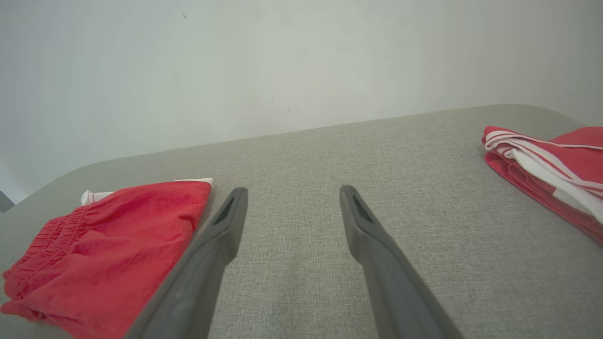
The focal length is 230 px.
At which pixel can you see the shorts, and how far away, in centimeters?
(108,235), 22.1 centimeters

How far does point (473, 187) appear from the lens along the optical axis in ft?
0.741

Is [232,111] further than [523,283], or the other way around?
[232,111]

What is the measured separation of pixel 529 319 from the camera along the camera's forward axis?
0.442 feet

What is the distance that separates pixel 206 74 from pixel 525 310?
27.23 inches

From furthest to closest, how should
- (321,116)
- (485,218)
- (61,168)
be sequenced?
(61,168)
(321,116)
(485,218)

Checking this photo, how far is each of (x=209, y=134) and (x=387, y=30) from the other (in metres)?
0.518

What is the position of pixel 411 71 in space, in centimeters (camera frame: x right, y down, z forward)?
(25.1, -26.9, 53.2)

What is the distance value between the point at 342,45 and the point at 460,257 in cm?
51.1

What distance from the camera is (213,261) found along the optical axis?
0.074m

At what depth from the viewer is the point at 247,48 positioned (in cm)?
54.3

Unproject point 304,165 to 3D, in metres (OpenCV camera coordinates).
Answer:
(0.002, -0.031, 0.314)

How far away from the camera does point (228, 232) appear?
8.4 centimetres

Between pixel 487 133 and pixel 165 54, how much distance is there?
2.255 ft

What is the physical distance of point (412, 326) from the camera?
0.055 metres

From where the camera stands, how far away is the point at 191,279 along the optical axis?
0.066 meters

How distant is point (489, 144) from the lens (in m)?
0.245

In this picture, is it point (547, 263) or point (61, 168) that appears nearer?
point (547, 263)
